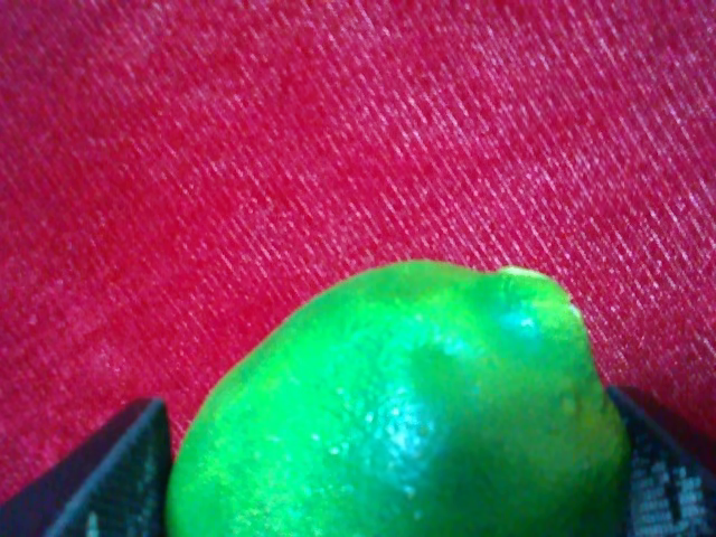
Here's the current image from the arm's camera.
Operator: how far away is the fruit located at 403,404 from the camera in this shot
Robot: About 8.0 centimeters
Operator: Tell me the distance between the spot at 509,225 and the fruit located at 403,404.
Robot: About 6.5 centimeters
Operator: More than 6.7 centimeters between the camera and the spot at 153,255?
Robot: Yes
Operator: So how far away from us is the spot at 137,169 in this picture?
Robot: About 14.2 centimeters
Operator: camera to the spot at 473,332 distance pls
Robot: About 8.6 centimeters
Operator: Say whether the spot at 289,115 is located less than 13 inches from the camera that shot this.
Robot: Yes
